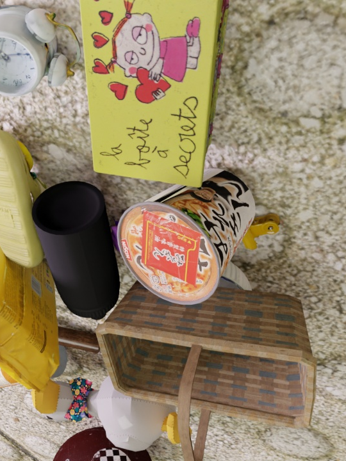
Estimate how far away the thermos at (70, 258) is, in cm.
75.1
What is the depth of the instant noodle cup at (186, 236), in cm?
64.4
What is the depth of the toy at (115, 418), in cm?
100.7
